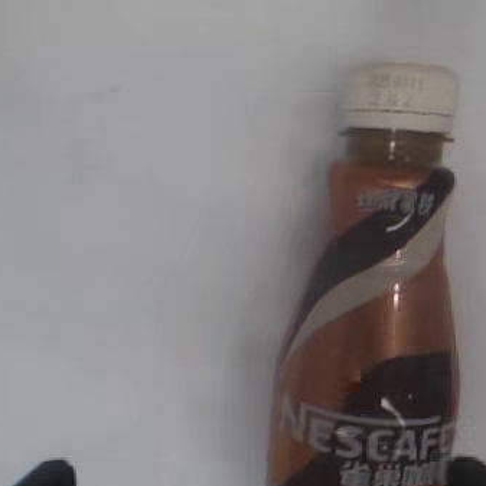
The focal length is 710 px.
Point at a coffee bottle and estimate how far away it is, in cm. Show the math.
Location: (365, 397)
Endpoints: (288, 333), (454, 351)
Apparent size = √((454 - 288)² + (351 - 333)²) = 167 px
True size ≈ 5.0 cm
Depth = focal length · true size / apparent size = 710 · 5.0 / 167 = 21.3 cm
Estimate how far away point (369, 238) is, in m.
0.201
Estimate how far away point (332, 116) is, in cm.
23.4
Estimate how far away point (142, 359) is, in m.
0.257
